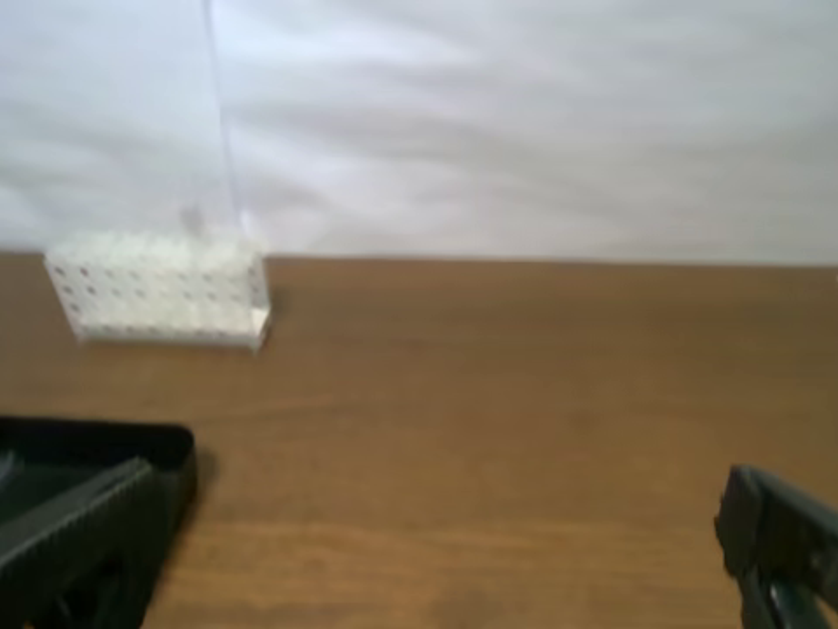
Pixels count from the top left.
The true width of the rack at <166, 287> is 101 millimeters.
